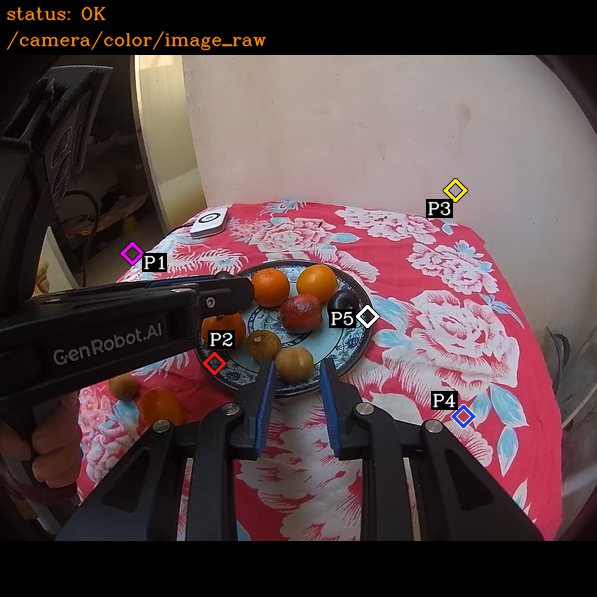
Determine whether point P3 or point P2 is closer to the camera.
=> Point P2.
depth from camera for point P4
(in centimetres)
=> ~11.5 centimetres.
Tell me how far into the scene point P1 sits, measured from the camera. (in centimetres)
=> ~166.7 centimetres.
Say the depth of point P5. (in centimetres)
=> ~17.4 centimetres.
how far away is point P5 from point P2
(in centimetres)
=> ~12.2 centimetres.
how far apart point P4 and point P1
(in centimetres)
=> ~233.3 centimetres.
